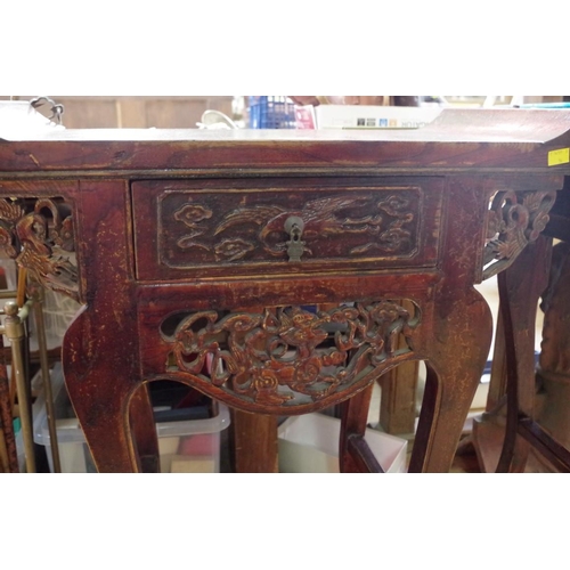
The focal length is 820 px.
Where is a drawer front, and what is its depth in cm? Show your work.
Position in the image: (283, 227)
Edges: (135, 231), (440, 218)
Apparent size = √((440 − 135)² + (231 − 218)²) = 305 px
Real size ≈ 40.9 cm
Distance from the camera = focal length × real size / apparent size = 820 × 40.9 / 305 = 110.0 cm
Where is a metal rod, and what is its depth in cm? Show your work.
Position in the image: (46, 376)
Edges: (37, 290), (57, 472)
Apparent size = √((57 − 37)² + (472 − 290)²) = 183 px
Real size ≈ 32.1 cm
Distance from the camera = focal length × real size / apparent size = 820 × 32.1 / 183 = 143.8 cm
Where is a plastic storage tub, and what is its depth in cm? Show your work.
Position in the image: (171, 437)
Edges: (34, 428), (219, 448)
Apparent size = √((219 − 34)² + (448 − 428)²) = 186 px
Real size ≈ 36.3 cm
Distance from the camera = focal length × real size / apparent size = 820 × 36.3 / 186 = 160.0 cm
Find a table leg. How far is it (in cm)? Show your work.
Position in the image: (523, 345)
Edges: (494, 471), (542, 236)
Apparent size = √((542 − 494)² + (471 − 236)²) = 240 px
Real size ≈ 43.1 cm
Distance from the camera = focal length × real size / apparent size = 820 × 43.1 / 240 = 147.3 cm
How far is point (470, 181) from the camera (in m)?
1.109
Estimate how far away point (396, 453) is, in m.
1.621
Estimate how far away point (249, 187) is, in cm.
107.3
